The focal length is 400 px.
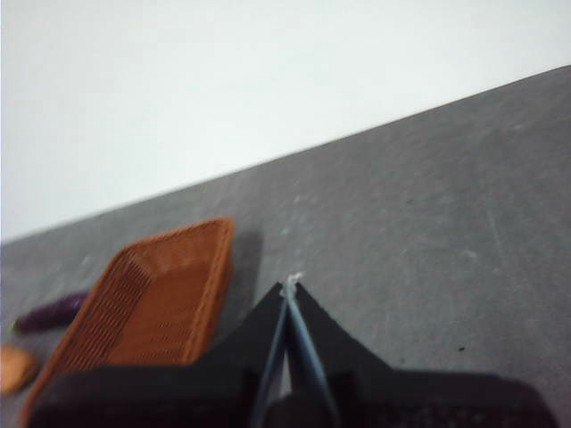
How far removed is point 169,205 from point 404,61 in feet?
1.70

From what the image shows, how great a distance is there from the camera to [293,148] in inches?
31.82

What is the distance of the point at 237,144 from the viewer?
2.644 ft

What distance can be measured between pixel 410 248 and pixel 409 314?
0.10 metres

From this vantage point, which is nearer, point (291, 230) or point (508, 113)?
point (291, 230)

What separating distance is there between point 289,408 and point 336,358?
0.044 ft

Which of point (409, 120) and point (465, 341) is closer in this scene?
point (465, 341)

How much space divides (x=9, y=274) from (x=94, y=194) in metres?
0.22

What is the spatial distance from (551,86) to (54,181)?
968 millimetres

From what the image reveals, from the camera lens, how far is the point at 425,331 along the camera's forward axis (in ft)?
1.26

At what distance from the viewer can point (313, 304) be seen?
0.11m

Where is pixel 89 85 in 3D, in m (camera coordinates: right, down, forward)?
(-0.375, -0.237, 0.748)

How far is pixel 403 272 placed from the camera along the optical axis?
0.45 metres

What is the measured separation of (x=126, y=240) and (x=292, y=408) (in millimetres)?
731

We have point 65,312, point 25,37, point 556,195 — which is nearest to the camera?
point 556,195

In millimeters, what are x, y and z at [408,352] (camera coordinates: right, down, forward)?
(106, 129, 371)

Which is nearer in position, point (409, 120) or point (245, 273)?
point (245, 273)

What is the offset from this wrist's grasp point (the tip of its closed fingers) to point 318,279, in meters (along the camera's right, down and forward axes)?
(0.032, 0.055, 0.352)

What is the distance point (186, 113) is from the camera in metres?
0.77

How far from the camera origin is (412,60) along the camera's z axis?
2.321ft

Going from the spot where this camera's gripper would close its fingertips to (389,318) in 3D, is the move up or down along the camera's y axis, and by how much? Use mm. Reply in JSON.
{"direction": "down", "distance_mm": 82}

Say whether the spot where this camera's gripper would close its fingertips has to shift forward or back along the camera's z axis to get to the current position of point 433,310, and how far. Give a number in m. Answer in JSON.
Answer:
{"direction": "forward", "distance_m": 0.264}

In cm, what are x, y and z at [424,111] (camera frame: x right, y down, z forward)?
(24.8, -19.2, 76.1)

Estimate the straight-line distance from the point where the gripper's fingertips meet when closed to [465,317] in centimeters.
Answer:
30.4

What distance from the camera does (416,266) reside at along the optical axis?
0.45 meters

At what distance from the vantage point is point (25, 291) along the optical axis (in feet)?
2.35

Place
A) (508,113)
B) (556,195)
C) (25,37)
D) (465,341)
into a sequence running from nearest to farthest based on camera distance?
(465,341) → (556,195) → (508,113) → (25,37)
